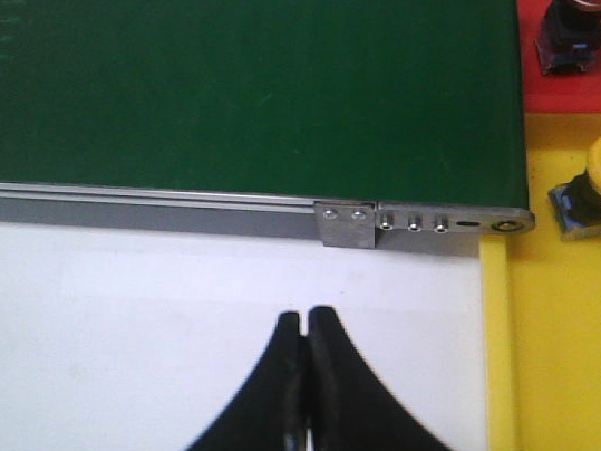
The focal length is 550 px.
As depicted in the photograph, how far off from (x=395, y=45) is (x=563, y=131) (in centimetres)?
12.3

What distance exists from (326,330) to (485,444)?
0.253 metres

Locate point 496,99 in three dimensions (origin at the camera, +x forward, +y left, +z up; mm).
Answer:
(306, -110, 70)

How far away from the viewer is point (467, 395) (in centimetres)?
32.2

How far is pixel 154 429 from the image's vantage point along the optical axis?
0.336 m

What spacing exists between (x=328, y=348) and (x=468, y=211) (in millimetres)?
210

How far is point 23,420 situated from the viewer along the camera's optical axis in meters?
0.346

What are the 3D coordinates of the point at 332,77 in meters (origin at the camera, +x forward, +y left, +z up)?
(0.323, -0.019, 0.088)

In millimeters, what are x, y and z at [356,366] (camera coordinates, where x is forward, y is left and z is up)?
(89, -9, -22)

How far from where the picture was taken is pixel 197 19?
13.69 inches

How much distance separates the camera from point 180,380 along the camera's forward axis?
0.344 metres

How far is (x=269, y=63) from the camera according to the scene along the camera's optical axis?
1.088ft

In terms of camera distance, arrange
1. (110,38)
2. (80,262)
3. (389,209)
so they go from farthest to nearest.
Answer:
(80,262) → (110,38) → (389,209)

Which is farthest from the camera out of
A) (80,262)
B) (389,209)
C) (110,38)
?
(80,262)

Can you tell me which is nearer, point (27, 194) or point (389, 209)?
point (389, 209)

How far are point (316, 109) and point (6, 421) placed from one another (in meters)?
0.269

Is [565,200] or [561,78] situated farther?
[561,78]

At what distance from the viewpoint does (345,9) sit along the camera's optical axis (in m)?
0.339

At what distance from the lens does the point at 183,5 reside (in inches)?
13.89

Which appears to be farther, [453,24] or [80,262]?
[80,262]

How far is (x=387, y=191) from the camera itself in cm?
29.4

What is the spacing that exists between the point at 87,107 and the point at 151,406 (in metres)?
0.186

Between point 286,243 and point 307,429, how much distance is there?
274mm
